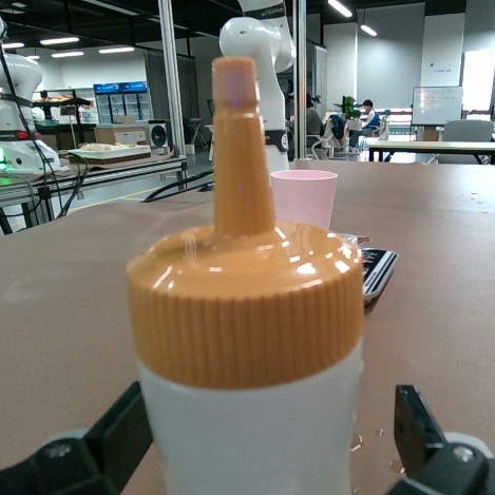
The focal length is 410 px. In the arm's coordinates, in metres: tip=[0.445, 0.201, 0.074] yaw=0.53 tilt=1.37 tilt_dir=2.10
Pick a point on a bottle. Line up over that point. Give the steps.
Bottle: at (247, 304)
Going straight down, the gripper lands: below the image
Gap right in the image ≈ 0.001 m
Gap up in the image ≈ -0.070 m (measured in the arm's xy plane; from this camera angle, the point appears above the landing spot)
Image right, in the arm's axes = (cos(yaw), sin(yaw)) = (cos(0.53), sin(0.53)) = (0.863, 0.506)
Image up, in the arm's axes = (-sin(yaw), cos(yaw)) = (-0.506, 0.863)
Move = gap right · image right + gap up · image up = 0.001 · (0.863, 0.506) + (-0.070) · (-0.506, 0.863) = (0.036, -0.060) m
Goal = tip + move = (0.445, 0.201) + (0.036, -0.060) = (0.481, 0.141) m
Distance to move = √(0.036² + (-0.060)²) = 0.070 m
Lined up to begin with (within 0.02 m)? 0.070 ≥ 0.02, so no
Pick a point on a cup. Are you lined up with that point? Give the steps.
Cup: at (304, 193)
Going straight down, the gripper lands: below the image
Gap right in the image ≈ 0.013 m
Gap up in the image ≈ 0.297 m
Image right, in the arm's axes = (cos(yaw), sin(yaw)) = (cos(0.53), sin(0.53)) = (0.863, 0.506)
Image up, in the arm's axes = (-sin(yaw), cos(yaw)) = (-0.506, 0.863)
Move = gap right · image right + gap up · image up = 0.013 · (0.863, 0.506) + 0.297 · (-0.506, 0.863) = (-0.139, 0.263) m
Goal = tip + move = (0.445, 0.201) + (-0.139, 0.263) = (0.306, 0.464) m
Distance to move = √((-0.139)² + 0.263²) = 0.297 m
Lined up (within 0.02 m)? 0.297 ≥ 0.02, so no
